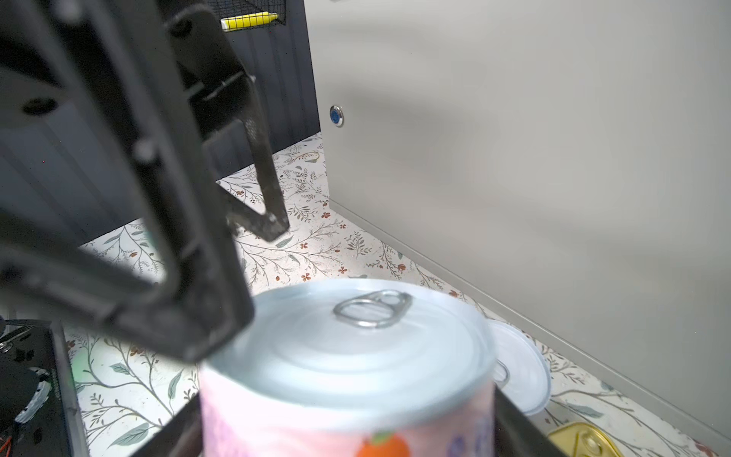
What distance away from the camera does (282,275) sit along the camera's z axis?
0.38 m

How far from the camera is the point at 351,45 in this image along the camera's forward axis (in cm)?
28.8

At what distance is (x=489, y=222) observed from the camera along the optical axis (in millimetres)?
267

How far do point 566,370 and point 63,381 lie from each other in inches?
21.75

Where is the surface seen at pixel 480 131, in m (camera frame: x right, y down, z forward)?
(0.116, -0.077, 0.232)

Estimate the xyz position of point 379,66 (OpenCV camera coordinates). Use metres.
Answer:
(0.029, -0.156, 0.275)

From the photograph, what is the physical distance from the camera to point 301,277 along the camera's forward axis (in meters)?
0.38

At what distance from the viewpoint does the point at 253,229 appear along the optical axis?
0.14 m

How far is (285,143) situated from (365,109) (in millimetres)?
496

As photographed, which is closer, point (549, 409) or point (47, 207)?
point (549, 409)

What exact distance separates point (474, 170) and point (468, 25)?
0.11 meters

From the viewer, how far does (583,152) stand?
187 mm

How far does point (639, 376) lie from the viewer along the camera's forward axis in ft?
0.77

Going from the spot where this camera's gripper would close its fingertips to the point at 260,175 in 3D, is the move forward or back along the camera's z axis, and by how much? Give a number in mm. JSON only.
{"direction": "forward", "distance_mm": 43}

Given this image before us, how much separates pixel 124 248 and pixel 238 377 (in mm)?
534

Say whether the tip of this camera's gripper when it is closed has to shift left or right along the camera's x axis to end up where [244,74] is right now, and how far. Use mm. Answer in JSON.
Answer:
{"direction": "left", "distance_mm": 51}

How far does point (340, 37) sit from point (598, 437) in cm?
41.3

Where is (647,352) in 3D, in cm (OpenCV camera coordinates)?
(25.3, 10.4, 21.9)

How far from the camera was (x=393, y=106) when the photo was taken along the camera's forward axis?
0.28m

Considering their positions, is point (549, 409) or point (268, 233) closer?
point (268, 233)

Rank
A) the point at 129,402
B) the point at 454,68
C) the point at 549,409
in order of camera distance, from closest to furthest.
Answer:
the point at 454,68 < the point at 549,409 < the point at 129,402

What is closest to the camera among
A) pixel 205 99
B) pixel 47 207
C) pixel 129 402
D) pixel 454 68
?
pixel 205 99

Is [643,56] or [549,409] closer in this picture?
[643,56]

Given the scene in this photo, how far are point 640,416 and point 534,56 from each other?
1.038 ft

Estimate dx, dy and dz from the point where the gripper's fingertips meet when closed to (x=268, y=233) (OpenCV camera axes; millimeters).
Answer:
(-45, -45, 48)

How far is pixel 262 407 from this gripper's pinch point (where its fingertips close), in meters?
0.05

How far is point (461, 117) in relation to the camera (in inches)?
9.38
